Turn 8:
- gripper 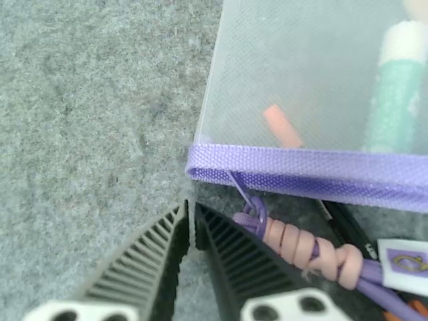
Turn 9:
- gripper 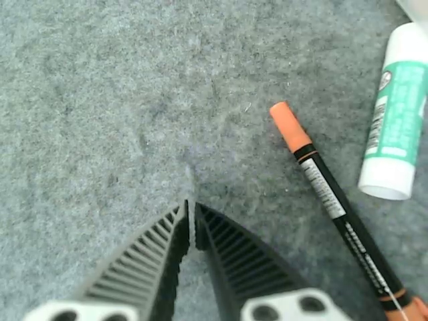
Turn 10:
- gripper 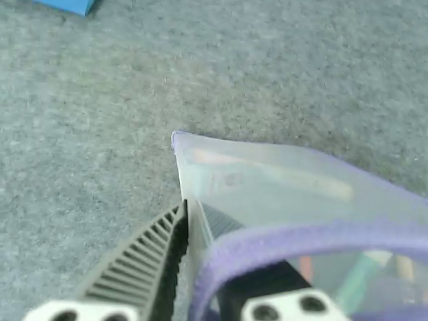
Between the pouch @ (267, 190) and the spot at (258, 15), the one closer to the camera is the pouch @ (267, 190).
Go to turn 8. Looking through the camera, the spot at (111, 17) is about 183 mm away.
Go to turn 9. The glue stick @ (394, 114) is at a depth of 130 mm.
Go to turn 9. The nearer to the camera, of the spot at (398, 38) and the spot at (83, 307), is the spot at (83, 307).
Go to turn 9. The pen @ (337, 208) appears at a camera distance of 130 mm.
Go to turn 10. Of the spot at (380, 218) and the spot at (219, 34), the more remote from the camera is the spot at (219, 34).
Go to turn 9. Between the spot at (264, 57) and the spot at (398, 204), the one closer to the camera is the spot at (398, 204).
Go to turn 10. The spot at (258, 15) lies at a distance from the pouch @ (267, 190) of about 199 mm.
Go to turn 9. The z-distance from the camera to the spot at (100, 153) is 160 mm.
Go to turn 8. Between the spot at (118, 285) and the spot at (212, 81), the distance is 114 mm.
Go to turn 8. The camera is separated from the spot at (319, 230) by 137 mm.
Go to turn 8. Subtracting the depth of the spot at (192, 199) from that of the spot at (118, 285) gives -65 mm.
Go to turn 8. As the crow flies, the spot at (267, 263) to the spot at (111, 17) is 169 mm.
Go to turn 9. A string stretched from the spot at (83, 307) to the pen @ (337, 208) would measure 104 mm.
